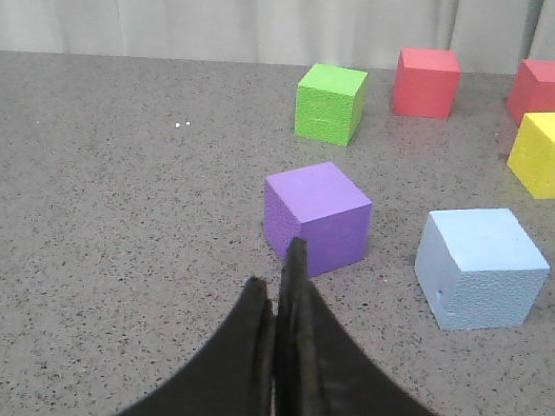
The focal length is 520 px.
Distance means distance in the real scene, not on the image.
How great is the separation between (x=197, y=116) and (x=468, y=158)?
29.9 cm

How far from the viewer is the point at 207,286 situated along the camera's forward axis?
1.260ft

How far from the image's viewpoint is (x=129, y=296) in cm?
37.5

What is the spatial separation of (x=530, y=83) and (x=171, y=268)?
0.439 meters

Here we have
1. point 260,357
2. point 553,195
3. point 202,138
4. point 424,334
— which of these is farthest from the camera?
point 202,138

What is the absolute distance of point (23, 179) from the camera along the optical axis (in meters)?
0.482

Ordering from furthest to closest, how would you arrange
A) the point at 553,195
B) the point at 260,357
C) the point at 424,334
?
the point at 553,195 → the point at 424,334 → the point at 260,357

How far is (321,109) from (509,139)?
0.706 ft

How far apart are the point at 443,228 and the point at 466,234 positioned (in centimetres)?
1.5

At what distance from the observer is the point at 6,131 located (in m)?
0.550

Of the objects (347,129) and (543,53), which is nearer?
(347,129)

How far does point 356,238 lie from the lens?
0.389 m

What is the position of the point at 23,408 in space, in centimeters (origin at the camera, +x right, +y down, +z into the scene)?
(-14.8, 11.6, 30.7)

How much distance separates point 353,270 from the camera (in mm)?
402

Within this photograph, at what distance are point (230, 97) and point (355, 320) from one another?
0.358 m

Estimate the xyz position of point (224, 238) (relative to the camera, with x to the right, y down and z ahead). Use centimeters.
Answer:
(-4.3, 2.5, 42.6)

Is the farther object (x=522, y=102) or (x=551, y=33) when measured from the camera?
(x=551, y=33)

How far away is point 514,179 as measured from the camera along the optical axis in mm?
506

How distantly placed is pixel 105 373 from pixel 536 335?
0.288 metres

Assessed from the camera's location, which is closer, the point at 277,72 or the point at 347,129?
the point at 347,129

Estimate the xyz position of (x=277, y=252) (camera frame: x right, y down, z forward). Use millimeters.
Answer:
(0, 35, 407)

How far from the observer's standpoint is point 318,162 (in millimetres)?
521

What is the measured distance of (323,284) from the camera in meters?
0.388
